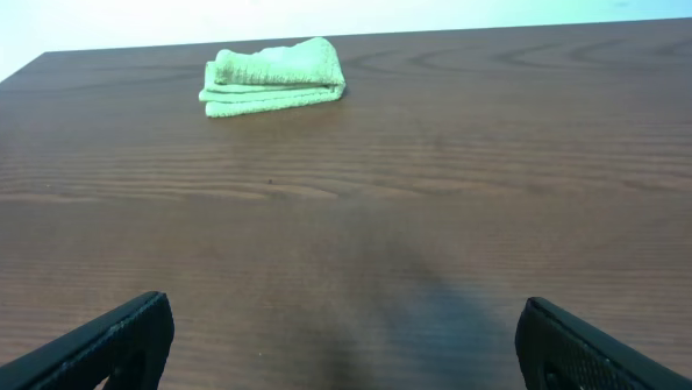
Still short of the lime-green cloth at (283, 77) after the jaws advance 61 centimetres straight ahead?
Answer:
no
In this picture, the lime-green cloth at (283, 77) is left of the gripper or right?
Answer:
left
